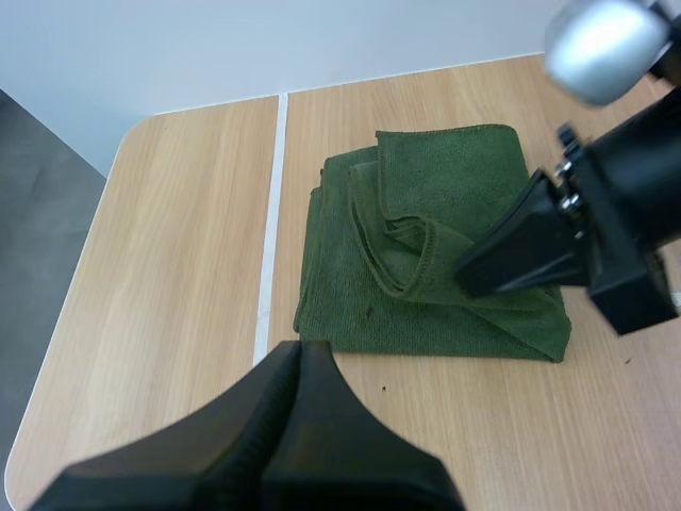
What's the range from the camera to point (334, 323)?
0.335 m from the camera.

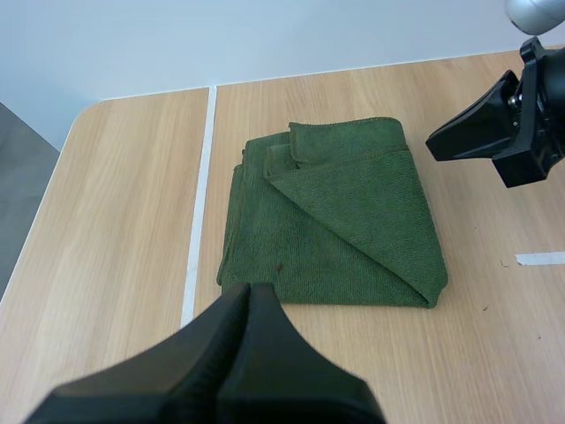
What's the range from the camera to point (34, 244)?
0.412 m from the camera.

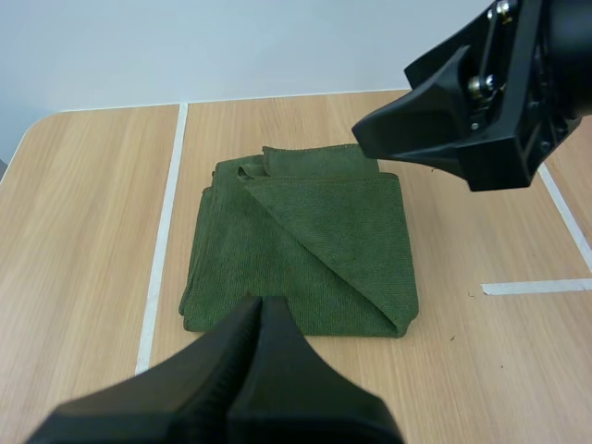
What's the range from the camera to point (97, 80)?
0.468 m from the camera.

